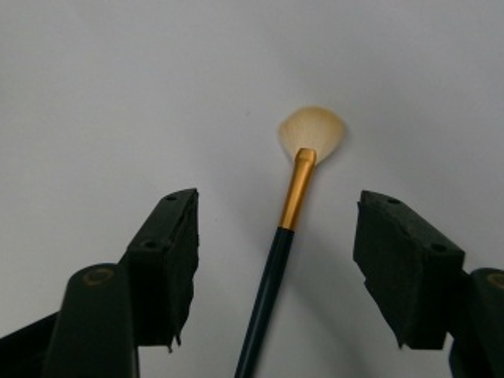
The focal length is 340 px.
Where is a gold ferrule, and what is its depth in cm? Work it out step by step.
Pixel: (306, 158)
Opposite edges: (284, 228), (308, 150)
Size in pixels = √((308 − 284)² + (228 − 150)²) = 82 px
Actual size ≈ 3.4 cm
Distance from the camera = focal length × actual size ÷ size in pixels = 340 × 3.4 ÷ 82 = 14.1 cm
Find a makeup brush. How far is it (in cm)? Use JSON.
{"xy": [312, 129], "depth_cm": 14.5}
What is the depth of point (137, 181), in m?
0.158
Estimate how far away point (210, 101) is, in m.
0.162
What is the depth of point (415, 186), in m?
0.141
